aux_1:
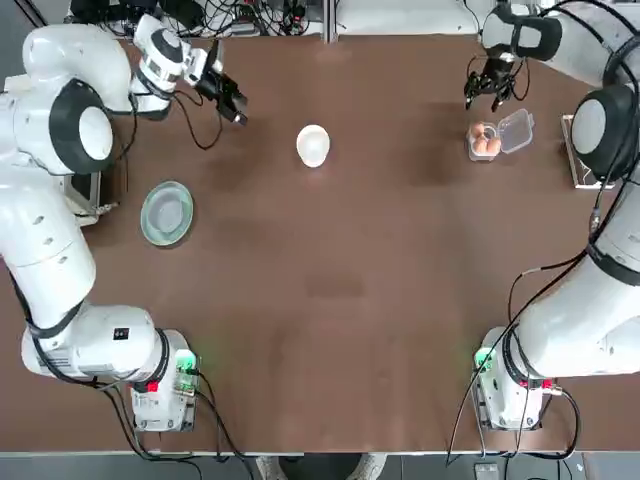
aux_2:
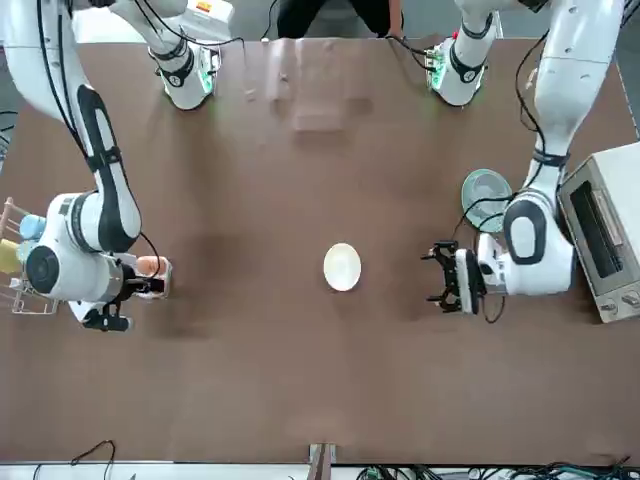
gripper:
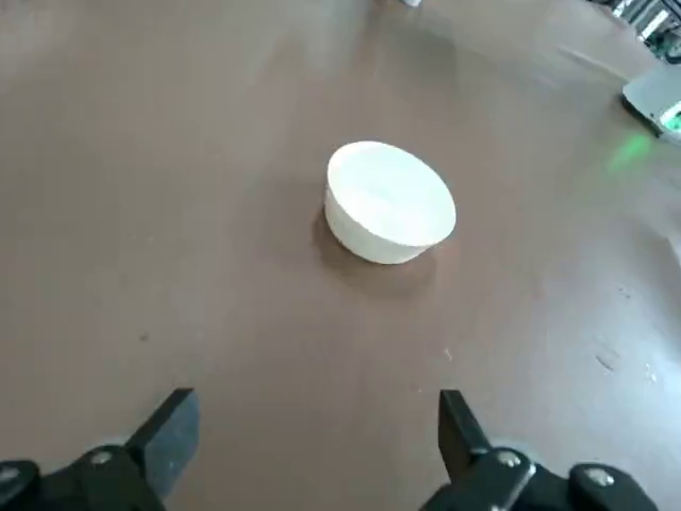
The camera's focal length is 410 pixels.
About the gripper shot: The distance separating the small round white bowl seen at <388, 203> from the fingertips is 270 millimetres.
